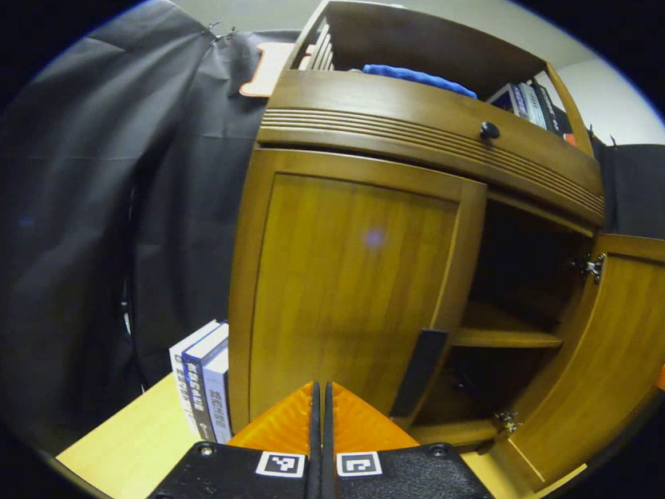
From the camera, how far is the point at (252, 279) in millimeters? around 272 mm
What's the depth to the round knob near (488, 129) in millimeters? around 238 mm
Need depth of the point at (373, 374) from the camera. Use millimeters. around 285 mm
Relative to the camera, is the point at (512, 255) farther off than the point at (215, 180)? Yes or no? no
